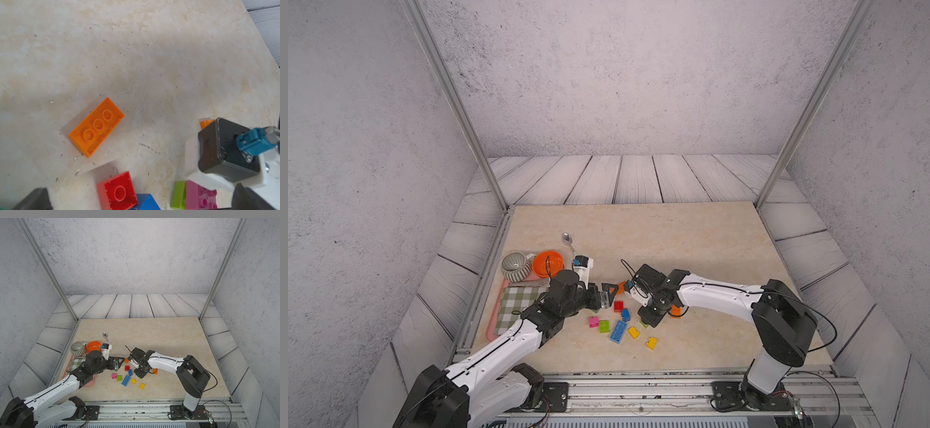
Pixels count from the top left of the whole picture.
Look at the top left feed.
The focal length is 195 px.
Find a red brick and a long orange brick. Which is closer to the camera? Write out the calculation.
Red brick: pixel (117, 192), depth ≈ 19.9 cm
Long orange brick: pixel (96, 126), depth ≈ 22.3 cm
Depths: 19.9 < 22.3
Closer to the camera: red brick
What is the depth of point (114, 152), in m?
0.232
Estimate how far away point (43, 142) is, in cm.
19.8
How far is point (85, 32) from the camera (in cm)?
27.6
